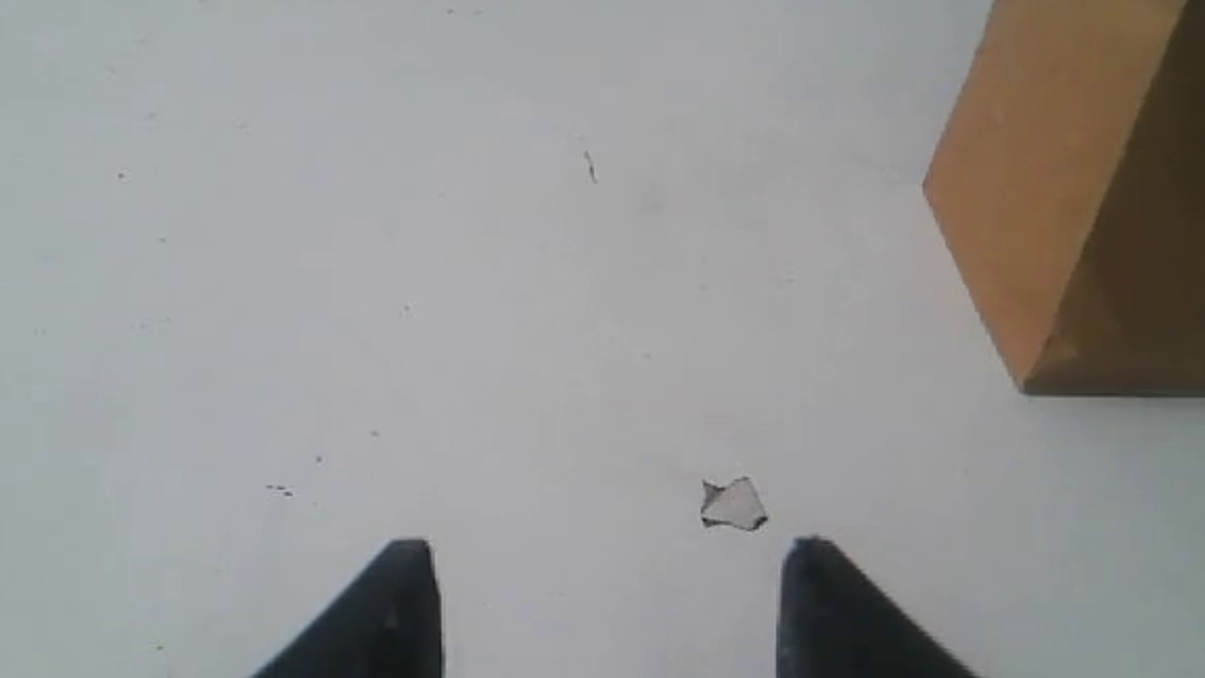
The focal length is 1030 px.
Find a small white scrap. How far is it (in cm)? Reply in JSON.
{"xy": [731, 505], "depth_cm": 31.8}
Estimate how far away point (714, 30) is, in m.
0.615
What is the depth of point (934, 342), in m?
0.388
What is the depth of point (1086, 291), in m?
0.335
